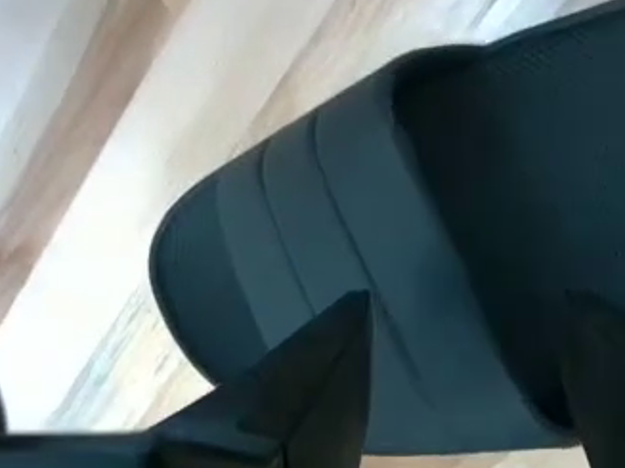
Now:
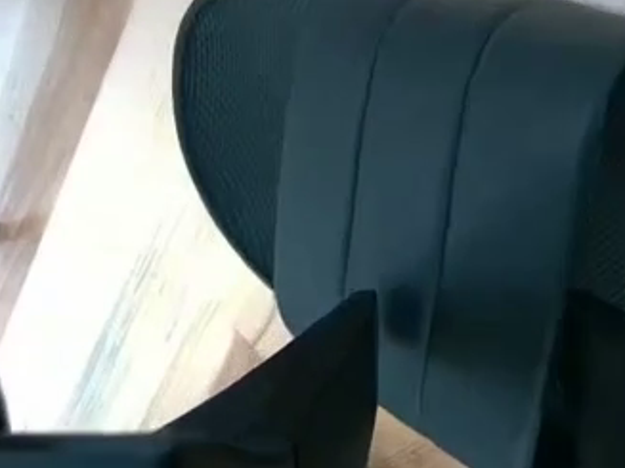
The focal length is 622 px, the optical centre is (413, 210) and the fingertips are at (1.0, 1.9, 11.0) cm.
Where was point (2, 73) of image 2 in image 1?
[11, 107]
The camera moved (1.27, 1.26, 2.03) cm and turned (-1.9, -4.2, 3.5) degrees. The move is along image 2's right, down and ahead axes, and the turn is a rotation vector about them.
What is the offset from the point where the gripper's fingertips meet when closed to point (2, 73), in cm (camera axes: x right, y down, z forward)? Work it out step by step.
Match in image 1: (11, 107)
Lens distortion: small
With the camera's turn undone = (11, 107) rotated by (1.9, 4.2, -3.5) degrees = (65, 113)
Shift in x = 65 - 2 = 63 px
Pixels from centre = 65 - 413 = -348 px
Depth = (focal length * move right - pixels from centre * move ahead) / shift = (622 * 1.27 - (-348) * 2.03) / 63 = (789.94 - (-706.44)) / 63 = 1496.38 / 63 = 23.8 cm
Right of the camera ≈ -15.9 cm
Down from the camera ≈ -5.3 cm
Offset = (right, down, depth) - fingertips = (-15.9, -5.3, 23.8) - (1.0, 1.9, 11.0) = (-16.9, -7.2, 12.8) cm
If I closed now, would that point be between the fingertips? no
